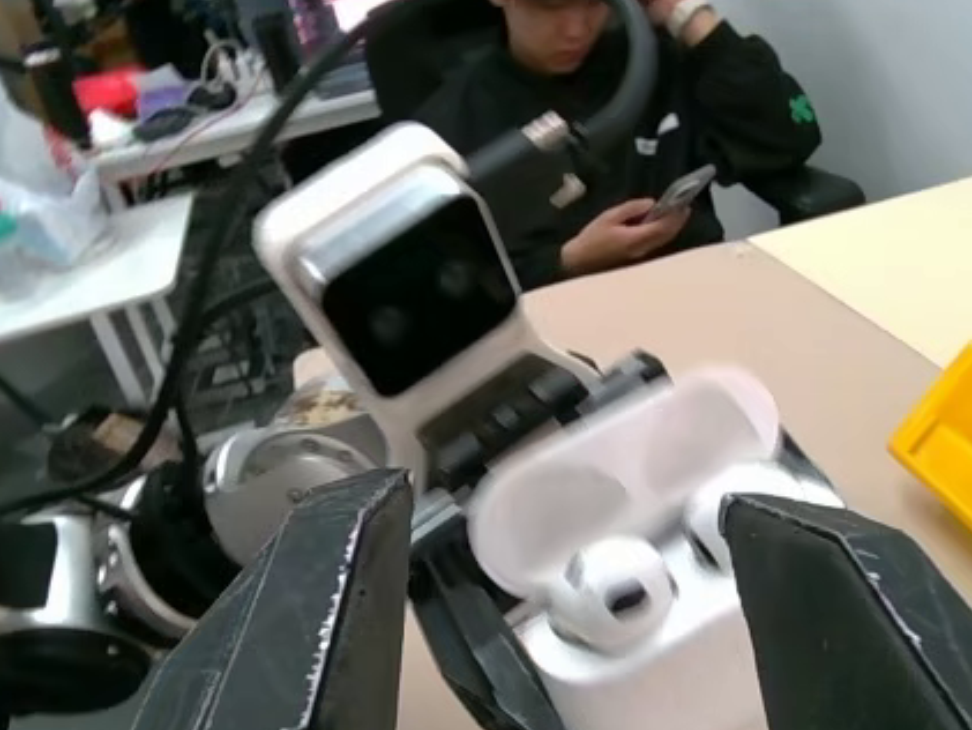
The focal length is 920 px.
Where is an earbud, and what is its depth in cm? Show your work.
Pixel: (615, 590)
Opposite edges: (573, 557), (650, 634)
Size in the image = √((650 − 573)² + (634 − 557)²) = 109 px
Actual size ≈ 1.6 cm
Depth = focal length × actual size / size in the image = 920 × 1.6 / 109 = 13.5 cm
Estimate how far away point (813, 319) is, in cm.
61.1
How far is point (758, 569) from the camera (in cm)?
9.2
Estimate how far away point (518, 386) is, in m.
0.208
